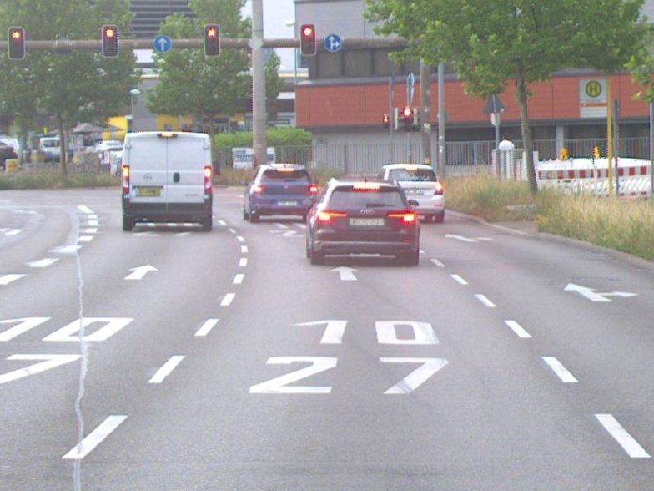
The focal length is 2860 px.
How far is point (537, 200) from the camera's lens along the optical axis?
240 feet

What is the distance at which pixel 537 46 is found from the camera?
71.8 m

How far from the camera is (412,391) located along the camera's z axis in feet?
71.1

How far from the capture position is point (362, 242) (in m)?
45.8

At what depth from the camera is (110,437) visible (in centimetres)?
1765

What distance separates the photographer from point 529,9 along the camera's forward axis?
7324cm

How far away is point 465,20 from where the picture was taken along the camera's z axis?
7242cm

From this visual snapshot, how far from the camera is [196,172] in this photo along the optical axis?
210 feet
